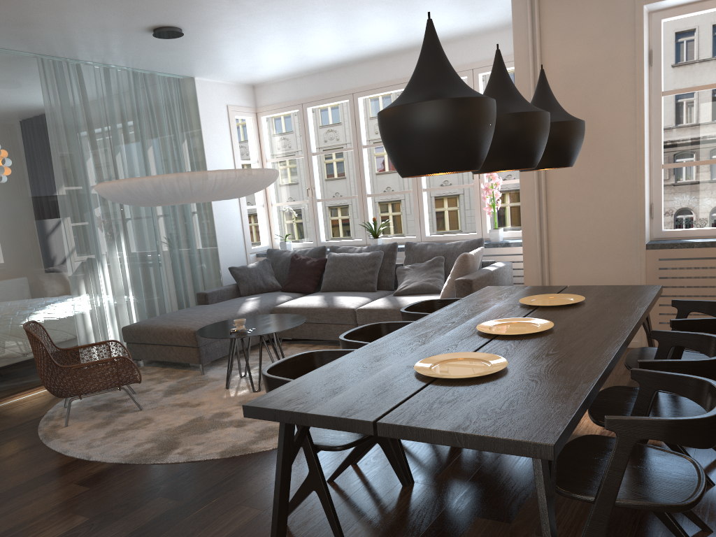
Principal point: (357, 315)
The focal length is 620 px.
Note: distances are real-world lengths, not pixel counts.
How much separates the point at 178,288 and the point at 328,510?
453 cm

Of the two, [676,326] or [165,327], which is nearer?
[676,326]

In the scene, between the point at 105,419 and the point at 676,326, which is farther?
the point at 105,419

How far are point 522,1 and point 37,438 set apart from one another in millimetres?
4728

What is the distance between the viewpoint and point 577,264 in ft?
16.2

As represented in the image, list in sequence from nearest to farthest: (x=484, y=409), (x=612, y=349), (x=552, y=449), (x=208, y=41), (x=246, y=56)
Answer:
(x=552, y=449) → (x=484, y=409) → (x=612, y=349) → (x=208, y=41) → (x=246, y=56)

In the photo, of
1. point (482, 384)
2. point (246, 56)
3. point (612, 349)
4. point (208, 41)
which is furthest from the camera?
point (246, 56)

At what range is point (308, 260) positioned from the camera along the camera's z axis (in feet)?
21.7

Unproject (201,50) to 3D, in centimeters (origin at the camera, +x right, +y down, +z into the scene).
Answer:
(-141, -238, 558)

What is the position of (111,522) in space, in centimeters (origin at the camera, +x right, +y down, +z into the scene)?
(-114, 96, 285)

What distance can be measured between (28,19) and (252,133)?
22.1 meters

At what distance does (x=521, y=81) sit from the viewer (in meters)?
4.89

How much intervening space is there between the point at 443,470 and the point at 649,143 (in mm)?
3220

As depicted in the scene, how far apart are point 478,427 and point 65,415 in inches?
145

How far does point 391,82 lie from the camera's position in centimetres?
647

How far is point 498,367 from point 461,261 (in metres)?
2.84

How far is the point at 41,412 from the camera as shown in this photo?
4.67 metres

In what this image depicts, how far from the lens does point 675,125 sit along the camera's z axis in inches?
1921

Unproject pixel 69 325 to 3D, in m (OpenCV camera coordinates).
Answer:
(-2.54, 0.09, 5.45)

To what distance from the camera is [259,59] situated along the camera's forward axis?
610 cm

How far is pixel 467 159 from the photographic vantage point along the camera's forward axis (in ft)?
6.74

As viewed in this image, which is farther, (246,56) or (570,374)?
(246,56)

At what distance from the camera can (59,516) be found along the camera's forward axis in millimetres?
2960
